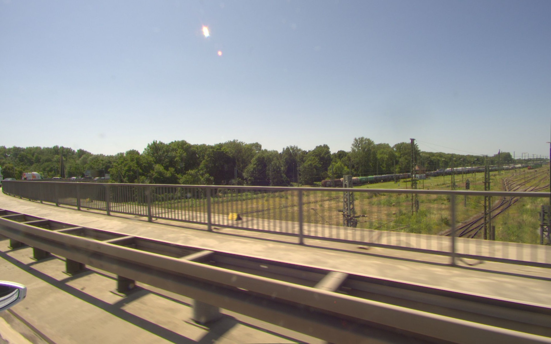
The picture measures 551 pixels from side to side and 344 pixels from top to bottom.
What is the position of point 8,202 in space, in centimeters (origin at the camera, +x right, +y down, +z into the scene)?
(-1266, 116, 1333)

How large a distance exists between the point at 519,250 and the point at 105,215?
132 ft

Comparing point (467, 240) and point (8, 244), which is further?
point (467, 240)

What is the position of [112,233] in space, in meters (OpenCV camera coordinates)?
(-3.67, 1.22, 6.36)

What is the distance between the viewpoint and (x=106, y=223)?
759cm

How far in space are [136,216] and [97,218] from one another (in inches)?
43.2

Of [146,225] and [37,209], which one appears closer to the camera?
[146,225]

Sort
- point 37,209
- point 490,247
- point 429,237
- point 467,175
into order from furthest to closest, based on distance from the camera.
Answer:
1. point 467,175
2. point 429,237
3. point 490,247
4. point 37,209

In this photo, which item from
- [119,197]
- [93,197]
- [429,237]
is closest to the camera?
[119,197]

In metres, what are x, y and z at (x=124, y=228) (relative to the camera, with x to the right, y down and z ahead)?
(-3.63, 1.19, 6.76)

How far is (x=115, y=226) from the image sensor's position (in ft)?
23.4

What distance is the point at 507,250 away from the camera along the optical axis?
31193 millimetres

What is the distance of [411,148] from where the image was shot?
51.9 meters

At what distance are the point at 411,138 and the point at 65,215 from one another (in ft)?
174

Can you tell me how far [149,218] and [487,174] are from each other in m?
34.9

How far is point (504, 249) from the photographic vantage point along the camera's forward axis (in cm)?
3088

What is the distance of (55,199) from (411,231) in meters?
39.7

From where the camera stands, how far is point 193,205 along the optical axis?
6.72 meters

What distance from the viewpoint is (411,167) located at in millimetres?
52006

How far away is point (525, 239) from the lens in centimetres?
3388

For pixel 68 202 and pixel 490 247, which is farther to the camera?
pixel 490 247

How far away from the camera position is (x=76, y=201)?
34.9 ft

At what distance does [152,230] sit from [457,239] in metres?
41.3
